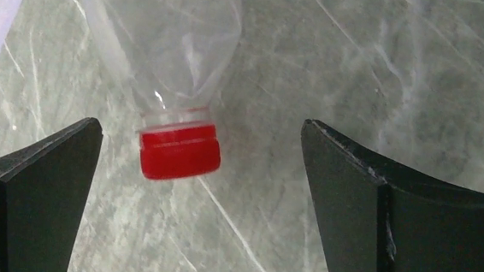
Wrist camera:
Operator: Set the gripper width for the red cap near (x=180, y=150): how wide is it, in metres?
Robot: around 0.019 metres
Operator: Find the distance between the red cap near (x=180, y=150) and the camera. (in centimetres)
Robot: around 13.6 centimetres
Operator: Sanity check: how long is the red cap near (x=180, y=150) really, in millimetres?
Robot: around 30 millimetres
